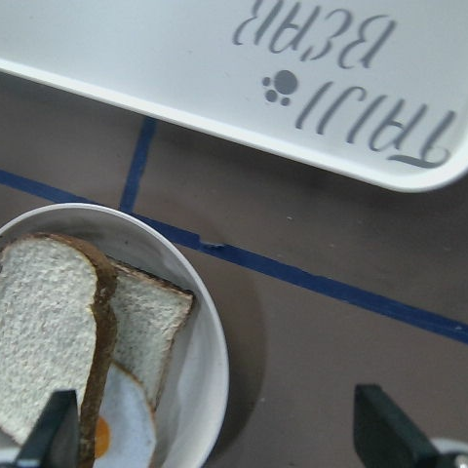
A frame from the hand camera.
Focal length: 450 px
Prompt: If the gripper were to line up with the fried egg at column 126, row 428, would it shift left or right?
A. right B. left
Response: B

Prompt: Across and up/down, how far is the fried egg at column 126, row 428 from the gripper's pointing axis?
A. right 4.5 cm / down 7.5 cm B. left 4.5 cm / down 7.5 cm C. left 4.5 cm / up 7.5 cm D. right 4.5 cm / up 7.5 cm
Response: B

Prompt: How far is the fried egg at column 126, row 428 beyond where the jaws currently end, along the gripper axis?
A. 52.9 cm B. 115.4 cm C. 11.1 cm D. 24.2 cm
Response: C

